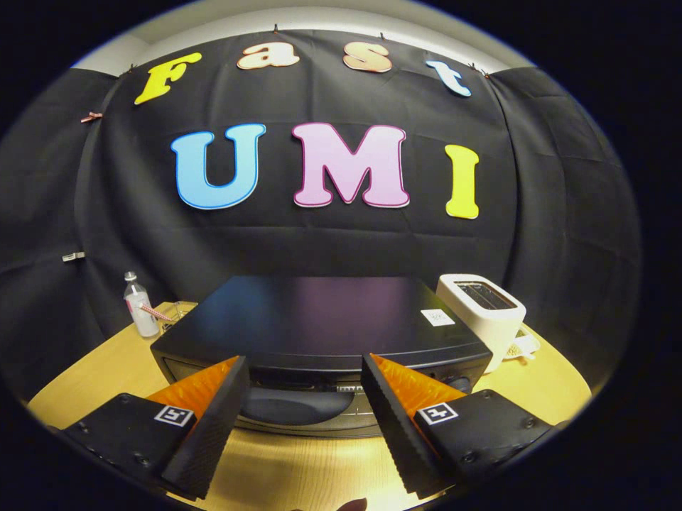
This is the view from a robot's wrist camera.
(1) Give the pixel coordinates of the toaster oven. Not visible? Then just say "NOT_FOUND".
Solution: (319, 323)
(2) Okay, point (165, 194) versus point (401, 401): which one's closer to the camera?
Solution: Point (401, 401)
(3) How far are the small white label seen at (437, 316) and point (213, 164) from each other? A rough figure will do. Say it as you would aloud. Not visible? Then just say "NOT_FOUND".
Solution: Seven hundred twenty-seven millimetres
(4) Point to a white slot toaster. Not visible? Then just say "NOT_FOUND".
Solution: (482, 307)
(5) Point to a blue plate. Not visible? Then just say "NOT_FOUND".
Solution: NOT_FOUND
